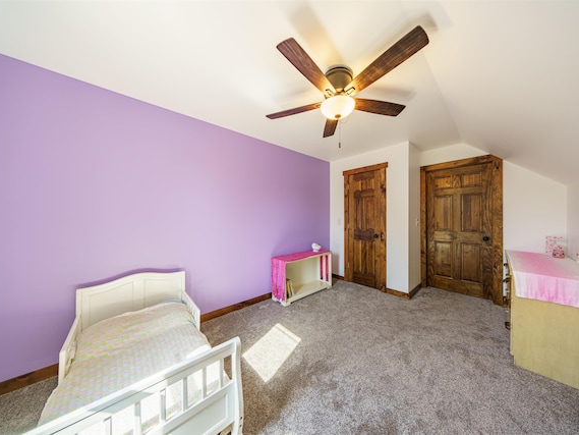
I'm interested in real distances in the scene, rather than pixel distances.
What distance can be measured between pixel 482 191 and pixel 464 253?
0.95 m

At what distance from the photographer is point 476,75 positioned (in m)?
1.22

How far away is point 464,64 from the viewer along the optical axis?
3.89ft

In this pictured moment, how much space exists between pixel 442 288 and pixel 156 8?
440 cm

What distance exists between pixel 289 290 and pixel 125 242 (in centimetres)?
199

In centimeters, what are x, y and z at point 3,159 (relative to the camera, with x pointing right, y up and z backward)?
(-199, 41, -156)

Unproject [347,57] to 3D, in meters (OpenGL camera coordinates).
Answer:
(0.42, 1.12, -1.36)

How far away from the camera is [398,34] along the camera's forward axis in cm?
115

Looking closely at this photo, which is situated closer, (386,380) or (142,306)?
(386,380)

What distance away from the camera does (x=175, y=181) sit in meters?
2.24

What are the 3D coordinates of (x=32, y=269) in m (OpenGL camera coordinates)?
(-1.90, -0.39, -1.64)

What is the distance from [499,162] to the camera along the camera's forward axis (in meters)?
2.48

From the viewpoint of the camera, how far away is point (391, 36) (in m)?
1.17

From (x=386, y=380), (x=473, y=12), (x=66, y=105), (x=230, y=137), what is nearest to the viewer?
(x=473, y=12)

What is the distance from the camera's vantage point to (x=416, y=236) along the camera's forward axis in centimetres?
301

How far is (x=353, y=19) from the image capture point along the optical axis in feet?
3.58

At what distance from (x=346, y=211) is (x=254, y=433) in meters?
3.10

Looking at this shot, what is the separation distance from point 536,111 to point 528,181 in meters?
1.81

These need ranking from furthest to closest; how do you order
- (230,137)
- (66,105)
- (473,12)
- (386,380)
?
1. (230,137)
2. (66,105)
3. (386,380)
4. (473,12)

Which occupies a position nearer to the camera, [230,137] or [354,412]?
[354,412]

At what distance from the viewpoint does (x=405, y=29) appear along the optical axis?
3.66 feet

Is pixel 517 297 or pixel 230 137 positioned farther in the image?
pixel 230 137

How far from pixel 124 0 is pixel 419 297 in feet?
13.2
